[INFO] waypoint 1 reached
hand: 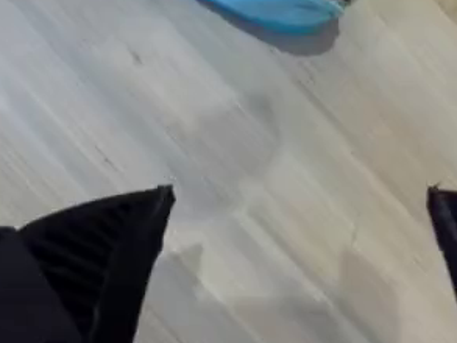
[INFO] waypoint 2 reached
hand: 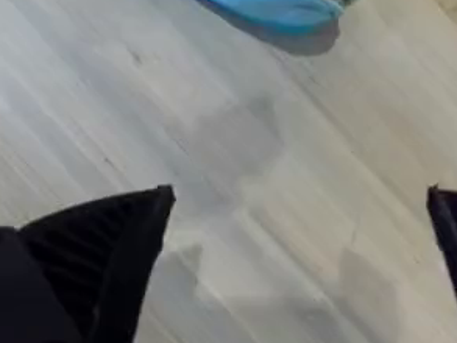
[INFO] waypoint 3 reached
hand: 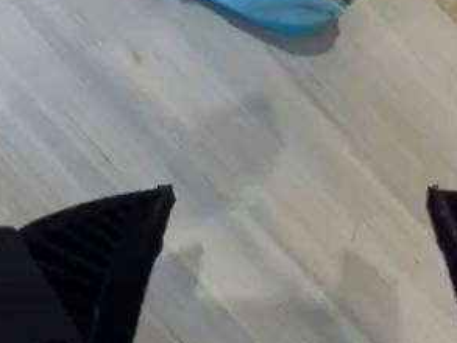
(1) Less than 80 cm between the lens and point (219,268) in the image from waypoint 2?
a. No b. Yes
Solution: b
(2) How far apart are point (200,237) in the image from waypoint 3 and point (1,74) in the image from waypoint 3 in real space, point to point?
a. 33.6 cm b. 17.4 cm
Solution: b
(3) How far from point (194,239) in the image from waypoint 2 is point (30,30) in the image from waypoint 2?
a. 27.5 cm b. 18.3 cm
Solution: b
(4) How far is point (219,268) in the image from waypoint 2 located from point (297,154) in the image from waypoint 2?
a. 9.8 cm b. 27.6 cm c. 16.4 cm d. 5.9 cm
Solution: a
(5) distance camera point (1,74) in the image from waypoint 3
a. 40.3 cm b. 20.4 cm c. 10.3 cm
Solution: a
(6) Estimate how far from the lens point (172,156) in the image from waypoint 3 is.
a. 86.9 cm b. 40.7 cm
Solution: b
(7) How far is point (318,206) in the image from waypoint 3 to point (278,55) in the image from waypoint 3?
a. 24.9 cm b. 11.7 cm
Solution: b
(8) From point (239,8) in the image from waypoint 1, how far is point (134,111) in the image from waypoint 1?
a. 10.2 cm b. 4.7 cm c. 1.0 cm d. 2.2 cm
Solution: a
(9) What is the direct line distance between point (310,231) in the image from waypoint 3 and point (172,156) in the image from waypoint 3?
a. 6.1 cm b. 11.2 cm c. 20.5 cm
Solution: b
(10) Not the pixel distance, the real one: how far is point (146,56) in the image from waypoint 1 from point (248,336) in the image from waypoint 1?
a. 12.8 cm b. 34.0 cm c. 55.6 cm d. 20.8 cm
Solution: d
